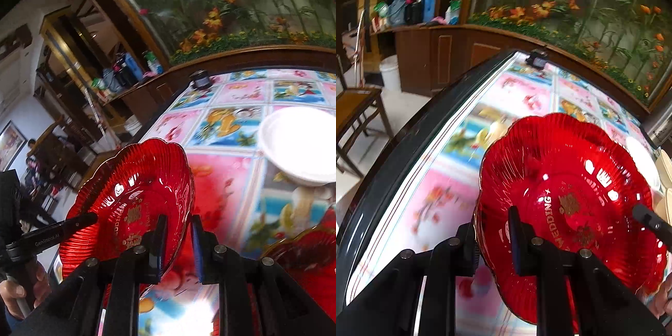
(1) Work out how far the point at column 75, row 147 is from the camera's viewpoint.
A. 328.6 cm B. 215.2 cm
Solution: A.
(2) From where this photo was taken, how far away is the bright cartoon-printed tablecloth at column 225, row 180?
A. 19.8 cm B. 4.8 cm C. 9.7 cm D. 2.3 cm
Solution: A.
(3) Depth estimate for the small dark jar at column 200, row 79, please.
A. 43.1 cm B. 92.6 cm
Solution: A.
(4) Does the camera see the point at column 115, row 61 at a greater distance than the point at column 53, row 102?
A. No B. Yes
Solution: A.
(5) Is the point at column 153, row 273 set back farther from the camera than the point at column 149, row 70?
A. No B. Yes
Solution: A.
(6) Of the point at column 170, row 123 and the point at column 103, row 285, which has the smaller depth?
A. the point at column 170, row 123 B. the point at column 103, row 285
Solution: B.
